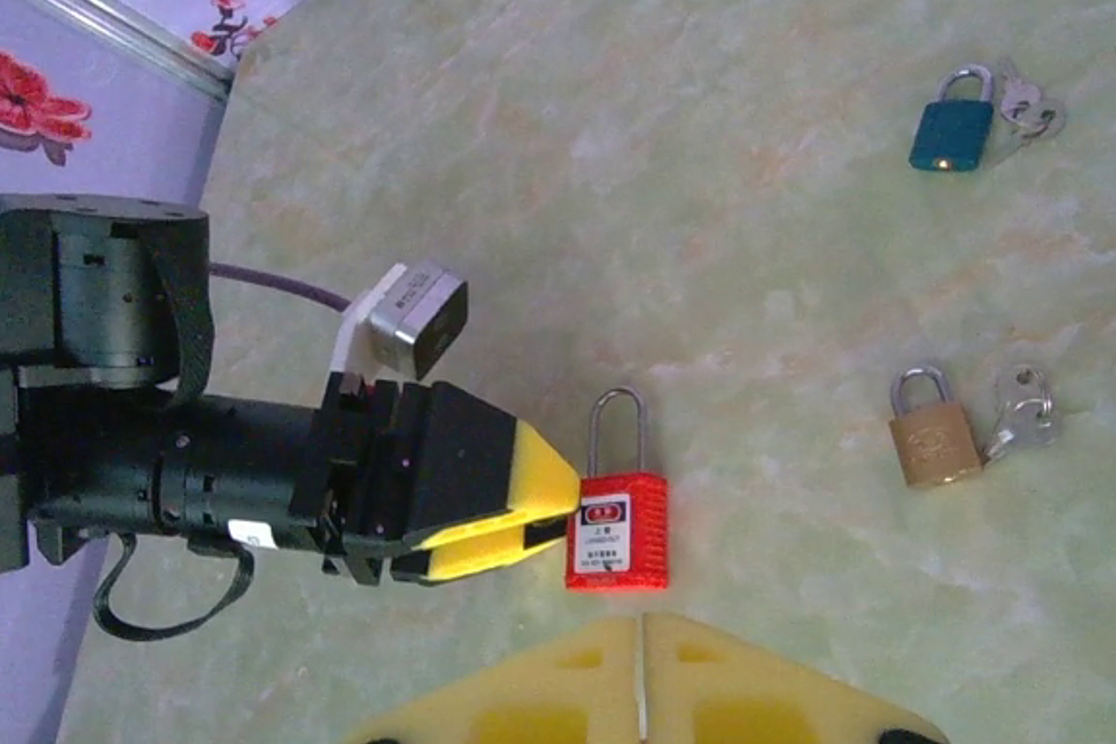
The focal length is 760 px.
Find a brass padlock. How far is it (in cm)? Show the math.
Location: (932, 434)
Edge pixels: (893, 437), (963, 414)
Size in pixels = sqrt((963 - 893)^2 + (437 - 414)^2) = 74 px
Physical size: about 2.4 cm
Depth = focal length * physical size / size in pixels = 760 * 2.4 / 74 = 24.6 cm
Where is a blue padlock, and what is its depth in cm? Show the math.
Location: (954, 128)
Edge pixels: (925, 109), (988, 129)
Size in pixels = sqrt((988 - 925)^2 + (129 - 109)^2) = 66 px
Physical size: about 2.5 cm
Depth = focal length * physical size / size in pixels = 760 * 2.5 / 66 = 28.8 cm
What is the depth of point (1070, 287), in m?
0.25
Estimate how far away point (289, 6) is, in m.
0.73
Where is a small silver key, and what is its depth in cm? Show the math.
Location: (1027, 423)
Edge pixels: (1002, 376), (1024, 446)
Size in pixels = sqrt((1024 - 1002)^2 + (446 - 376)^2) = 73 px
Physical size: about 2.4 cm
Depth = focal length * physical size / size in pixels = 760 * 2.4 / 73 = 25.0 cm
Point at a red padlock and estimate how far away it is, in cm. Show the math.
Location: (617, 531)
Edge pixels: (582, 488), (667, 488)
Size in pixels = 667 - 582 = 85 px
Physical size: about 3.5 cm
Depth = focal length * physical size / size in pixels = 760 * 3.5 / 85 = 31.3 cm
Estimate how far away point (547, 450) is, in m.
0.29
